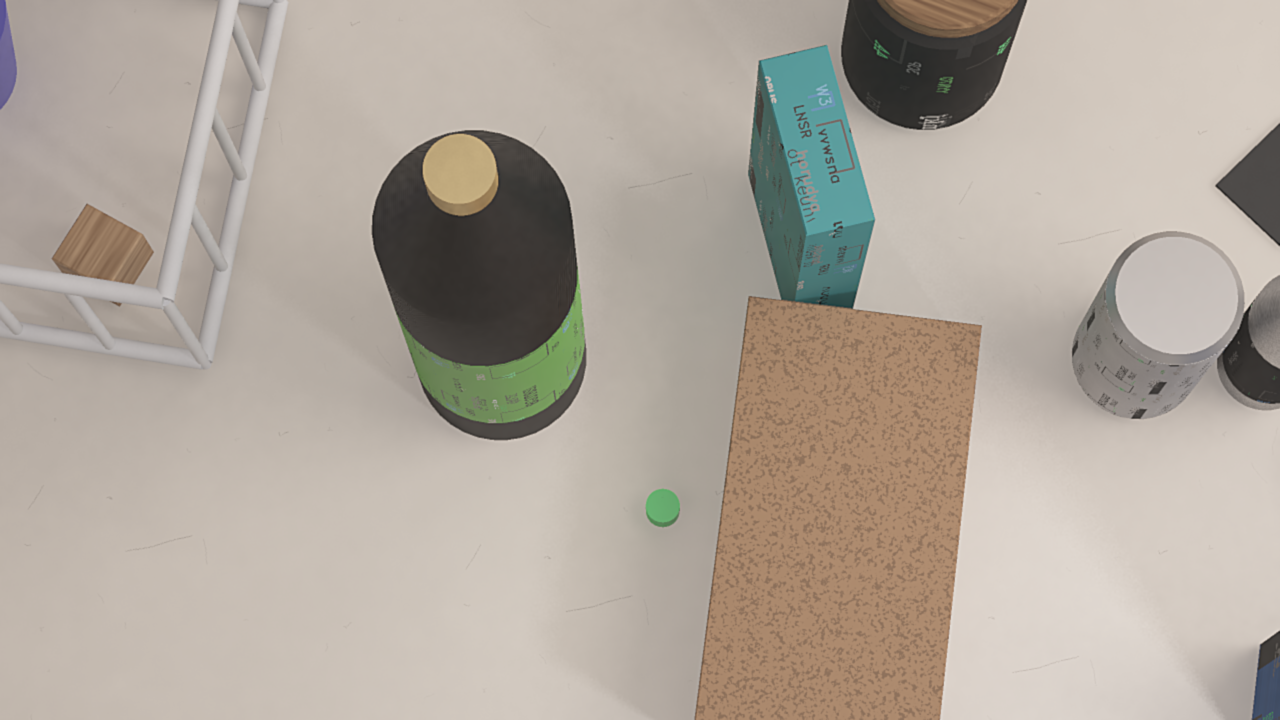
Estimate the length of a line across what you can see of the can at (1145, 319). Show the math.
Actual span: about 6.3 cm
Edges: (1098, 293), (1215, 358)
Span in the image = sqrt((1215 - 1098)^2 + (358 - 293)^2) = 134 px
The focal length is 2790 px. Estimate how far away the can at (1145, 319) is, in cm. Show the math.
Distance from the camera = focal length * actual span / span in the image = 2790 * 6.3 / 134 = 131.2 cm
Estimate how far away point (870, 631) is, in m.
1.342
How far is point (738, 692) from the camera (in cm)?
133.5
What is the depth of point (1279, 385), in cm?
138.1
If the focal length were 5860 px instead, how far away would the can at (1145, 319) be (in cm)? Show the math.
Distance from the camera = focal length * actual span / span in the image = 5860 * 6.3 / 134 = 275.5 cm
